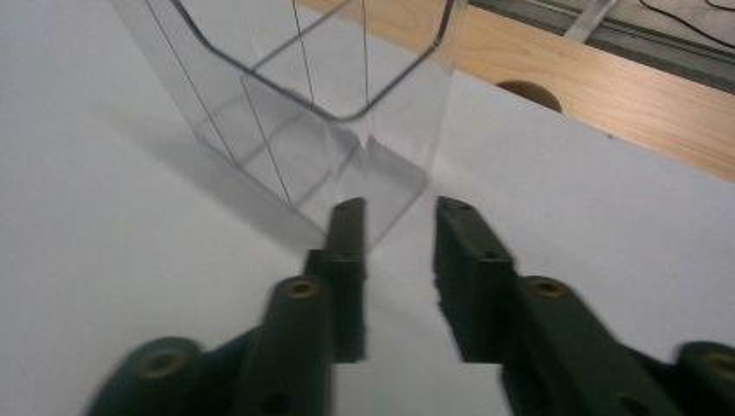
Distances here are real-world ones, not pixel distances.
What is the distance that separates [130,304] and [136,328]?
12 mm

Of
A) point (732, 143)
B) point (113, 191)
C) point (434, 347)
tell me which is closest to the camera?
point (434, 347)

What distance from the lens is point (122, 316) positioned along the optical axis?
6.20 inches

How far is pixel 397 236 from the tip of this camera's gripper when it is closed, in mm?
61

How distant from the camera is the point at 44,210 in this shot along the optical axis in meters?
0.189

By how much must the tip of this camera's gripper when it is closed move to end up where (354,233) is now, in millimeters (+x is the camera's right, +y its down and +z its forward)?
(-12, -3, -25)

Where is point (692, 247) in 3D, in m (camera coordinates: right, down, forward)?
(0.145, 0.017, 0.166)

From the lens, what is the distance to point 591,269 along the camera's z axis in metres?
0.162

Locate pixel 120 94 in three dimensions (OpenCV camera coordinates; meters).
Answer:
(-0.155, -0.072, 0.235)

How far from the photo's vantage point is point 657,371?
0.201 feet

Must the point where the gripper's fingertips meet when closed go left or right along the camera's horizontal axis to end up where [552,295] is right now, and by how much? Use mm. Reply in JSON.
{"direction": "right", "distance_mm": 25}

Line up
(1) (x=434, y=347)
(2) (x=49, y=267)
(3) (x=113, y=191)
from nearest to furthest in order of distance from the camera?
(1) (x=434, y=347), (2) (x=49, y=267), (3) (x=113, y=191)

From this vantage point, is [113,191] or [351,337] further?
[113,191]

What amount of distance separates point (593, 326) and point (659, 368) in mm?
14

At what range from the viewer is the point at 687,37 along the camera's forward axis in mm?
1217

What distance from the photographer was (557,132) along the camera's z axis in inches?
8.01

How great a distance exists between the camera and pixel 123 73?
246 millimetres

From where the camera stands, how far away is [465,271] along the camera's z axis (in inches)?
3.16

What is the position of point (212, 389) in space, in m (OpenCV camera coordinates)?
(-0.025, 0.029, 0.061)

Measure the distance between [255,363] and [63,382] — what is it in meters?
0.142

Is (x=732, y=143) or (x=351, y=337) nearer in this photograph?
(x=351, y=337)

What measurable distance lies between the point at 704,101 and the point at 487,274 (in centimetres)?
26.7

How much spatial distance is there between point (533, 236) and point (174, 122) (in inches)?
8.05

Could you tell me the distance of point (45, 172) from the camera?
20.2cm

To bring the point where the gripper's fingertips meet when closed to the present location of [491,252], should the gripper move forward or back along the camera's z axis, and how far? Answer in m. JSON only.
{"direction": "back", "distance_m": 0.033}

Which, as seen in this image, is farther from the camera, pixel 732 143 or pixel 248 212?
pixel 732 143
